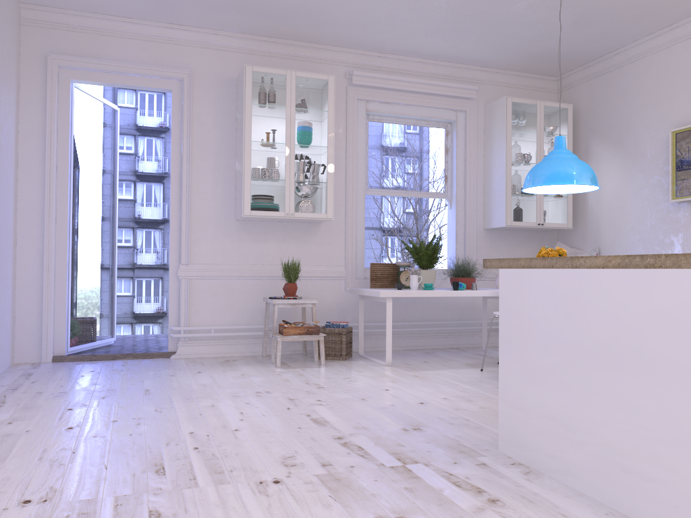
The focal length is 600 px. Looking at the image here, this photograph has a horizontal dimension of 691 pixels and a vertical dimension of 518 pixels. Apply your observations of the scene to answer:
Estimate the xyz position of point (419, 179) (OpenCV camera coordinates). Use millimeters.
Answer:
(773, -837, 6260)

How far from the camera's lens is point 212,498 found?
6.72ft

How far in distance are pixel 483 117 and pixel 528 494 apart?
16.1ft

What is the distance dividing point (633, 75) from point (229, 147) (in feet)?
12.6

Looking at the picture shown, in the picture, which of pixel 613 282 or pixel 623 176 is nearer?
pixel 613 282

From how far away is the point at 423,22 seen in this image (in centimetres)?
517

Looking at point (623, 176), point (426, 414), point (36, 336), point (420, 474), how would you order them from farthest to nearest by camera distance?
point (623, 176)
point (36, 336)
point (426, 414)
point (420, 474)

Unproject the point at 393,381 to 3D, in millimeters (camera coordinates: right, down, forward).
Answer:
(337, 868, 4239)

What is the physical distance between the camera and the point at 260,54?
18.3ft

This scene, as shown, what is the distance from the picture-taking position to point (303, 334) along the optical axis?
4852 millimetres

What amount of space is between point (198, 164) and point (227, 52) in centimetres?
107

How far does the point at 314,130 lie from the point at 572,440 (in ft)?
12.4

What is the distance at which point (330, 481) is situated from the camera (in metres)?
2.22

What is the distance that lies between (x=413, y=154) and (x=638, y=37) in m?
2.30

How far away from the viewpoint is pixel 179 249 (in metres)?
5.36

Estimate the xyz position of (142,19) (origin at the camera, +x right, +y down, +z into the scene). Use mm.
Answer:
(-1746, -2066, 5153)

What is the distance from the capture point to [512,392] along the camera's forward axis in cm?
253

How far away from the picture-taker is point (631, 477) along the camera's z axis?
1.91 metres

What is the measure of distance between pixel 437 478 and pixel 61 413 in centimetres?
211

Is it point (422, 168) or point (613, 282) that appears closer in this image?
point (613, 282)

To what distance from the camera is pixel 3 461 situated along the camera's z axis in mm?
2411

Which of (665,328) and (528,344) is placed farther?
(528,344)

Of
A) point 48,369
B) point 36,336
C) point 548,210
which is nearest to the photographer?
point 48,369
